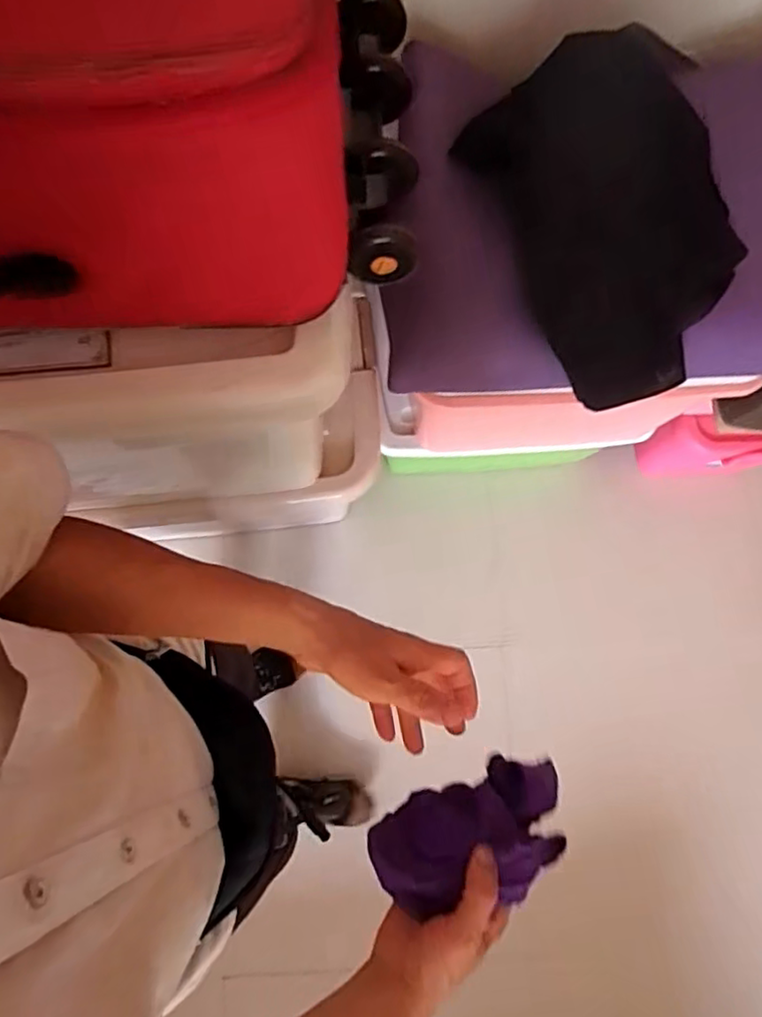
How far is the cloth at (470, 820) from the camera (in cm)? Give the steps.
Edge pixels: (366, 843), (566, 842)
Actual span ≈ 14.9 cm
Span in pixels = √((566 − 366)² + (843 − 842)²) = 200 px
Focal length ≈ 620 px
Depth = focal length × actual span ÷ span in pixels = 620 × 14.9 ÷ 200 = 46.2 cm
